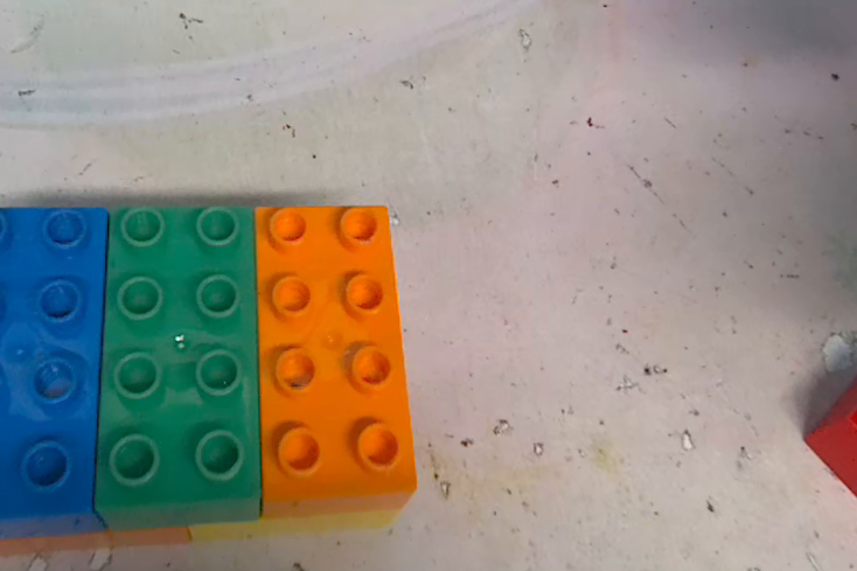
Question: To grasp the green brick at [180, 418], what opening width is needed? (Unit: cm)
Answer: 3 centimeters

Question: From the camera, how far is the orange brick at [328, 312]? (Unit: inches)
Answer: 7 inches

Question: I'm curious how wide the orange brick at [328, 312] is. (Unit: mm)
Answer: 30 millimeters

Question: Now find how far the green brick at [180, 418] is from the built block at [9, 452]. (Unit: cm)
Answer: 3 centimeters

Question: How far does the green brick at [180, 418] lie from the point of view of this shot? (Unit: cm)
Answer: 16 centimeters

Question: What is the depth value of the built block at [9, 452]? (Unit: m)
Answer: 0.15 meters

